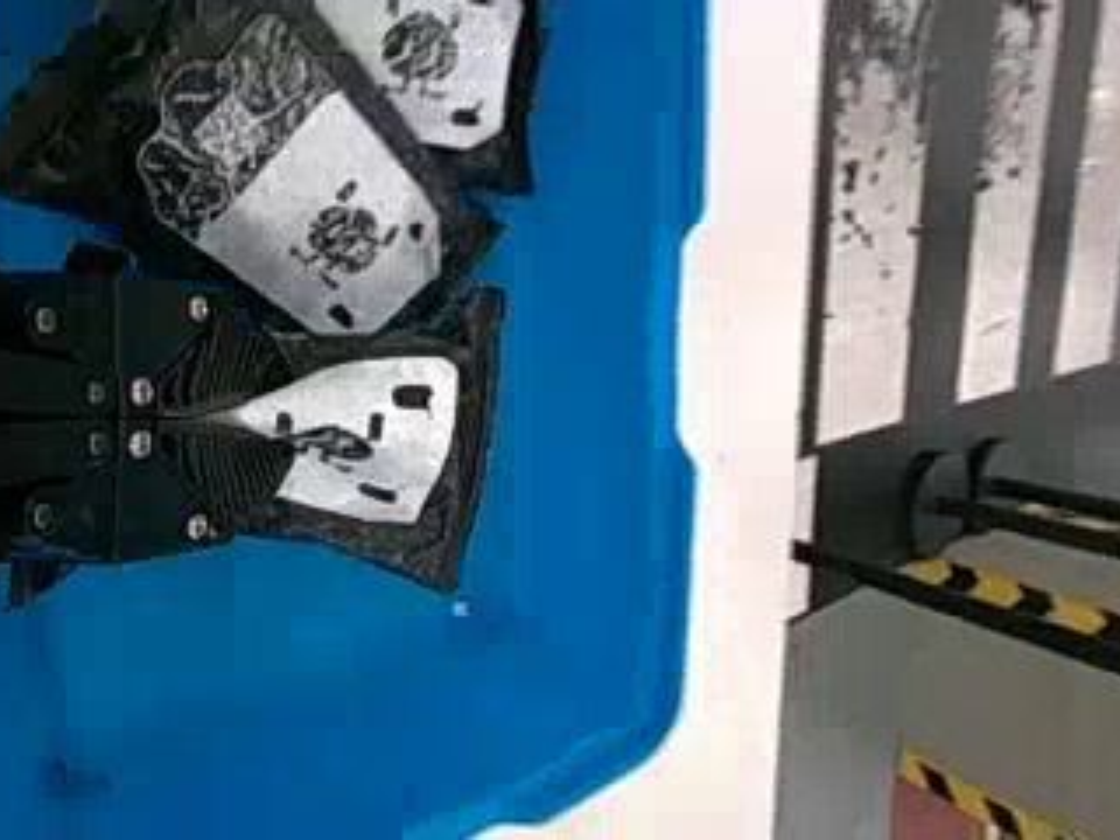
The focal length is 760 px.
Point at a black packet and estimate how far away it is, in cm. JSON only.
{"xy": [204, 131], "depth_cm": 18.5}
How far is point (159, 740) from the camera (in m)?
0.252
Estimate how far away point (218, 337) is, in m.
0.149
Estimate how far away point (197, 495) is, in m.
0.146
